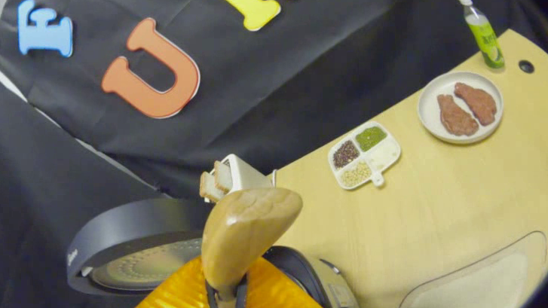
Input: Is the point at (311, 214) nearer to the camera than the wooden spoon at (248, 233), or the other way round? Format: JSON
Output: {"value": "wooden spoon at (248, 233)"}
Input: What depth does the camera see the point at (74, 196) at? Give it in millimeters. Format: JSON
Output: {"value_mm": 694}
Input: For this image, determine the depth of the point at (95, 199). Give it in millimeters. Format: JSON
Output: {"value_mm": 736}
Input: Distance of the point at (128, 103) from the lens? Give it in millimeters. Format: JSON
Output: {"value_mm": 624}
Input: how far is it the point at (311, 214) to the wooden spoon at (248, 233)
Give it in millimeters. Format: JSON
Output: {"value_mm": 496}
